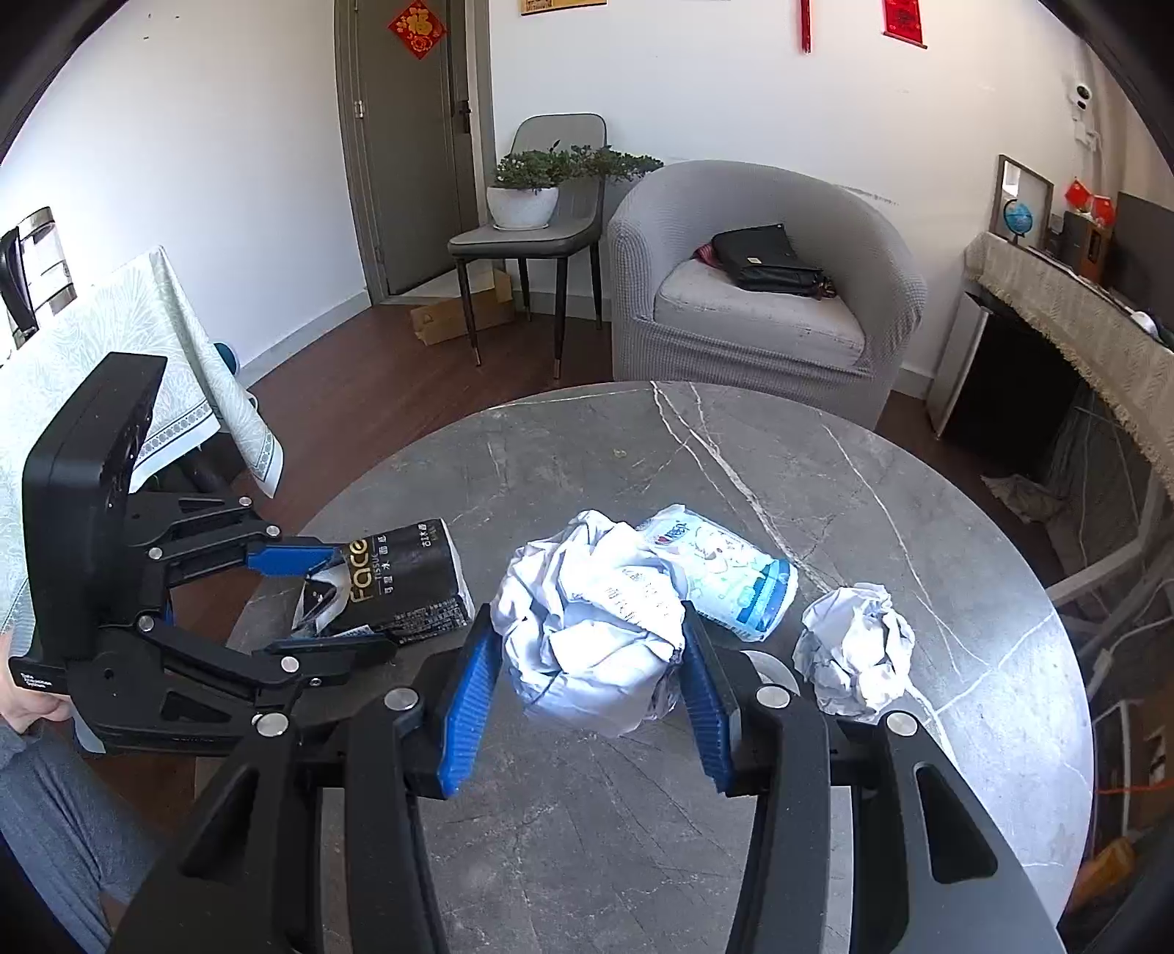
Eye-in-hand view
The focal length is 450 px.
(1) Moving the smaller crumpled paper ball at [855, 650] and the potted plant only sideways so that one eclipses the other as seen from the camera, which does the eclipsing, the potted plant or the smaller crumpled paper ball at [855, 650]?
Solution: The smaller crumpled paper ball.
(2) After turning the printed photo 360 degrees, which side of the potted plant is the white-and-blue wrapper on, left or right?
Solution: Right.
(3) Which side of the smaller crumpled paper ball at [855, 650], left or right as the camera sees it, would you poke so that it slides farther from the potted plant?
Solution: Left.
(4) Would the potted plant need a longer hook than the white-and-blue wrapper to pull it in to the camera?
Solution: Yes.
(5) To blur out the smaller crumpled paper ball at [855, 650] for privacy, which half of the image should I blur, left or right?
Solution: Right.
